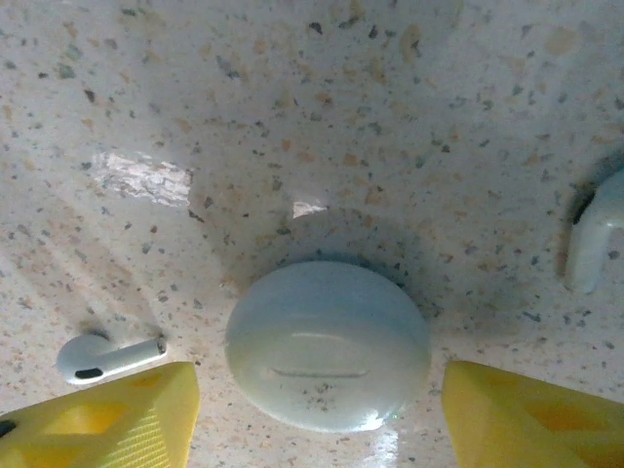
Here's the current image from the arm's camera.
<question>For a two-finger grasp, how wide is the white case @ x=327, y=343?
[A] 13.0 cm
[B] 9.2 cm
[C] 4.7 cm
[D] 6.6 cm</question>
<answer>C</answer>
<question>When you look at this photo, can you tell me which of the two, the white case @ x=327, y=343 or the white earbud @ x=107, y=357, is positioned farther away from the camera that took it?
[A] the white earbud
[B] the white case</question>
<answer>A</answer>
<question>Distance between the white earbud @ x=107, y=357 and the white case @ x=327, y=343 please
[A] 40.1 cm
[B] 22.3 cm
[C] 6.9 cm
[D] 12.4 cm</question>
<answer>C</answer>
